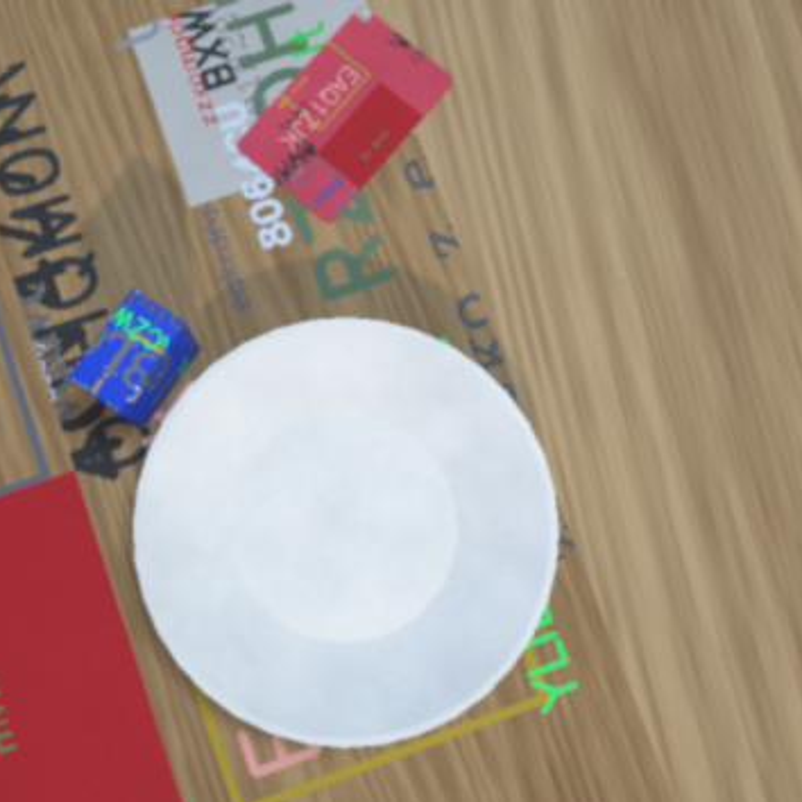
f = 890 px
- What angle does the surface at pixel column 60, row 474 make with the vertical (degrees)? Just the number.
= 90
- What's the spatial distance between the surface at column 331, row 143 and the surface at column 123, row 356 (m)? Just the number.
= 0.14
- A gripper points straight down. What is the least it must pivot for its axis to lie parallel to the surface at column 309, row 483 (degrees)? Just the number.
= 90
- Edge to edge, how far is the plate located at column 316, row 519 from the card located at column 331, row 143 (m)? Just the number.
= 0.05
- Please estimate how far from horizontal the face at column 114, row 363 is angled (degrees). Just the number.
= 0
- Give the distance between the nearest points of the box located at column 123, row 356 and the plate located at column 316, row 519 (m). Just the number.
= 0.01
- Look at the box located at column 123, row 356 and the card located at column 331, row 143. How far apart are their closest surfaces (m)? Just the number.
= 0.08
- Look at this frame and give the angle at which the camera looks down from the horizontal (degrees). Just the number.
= 80
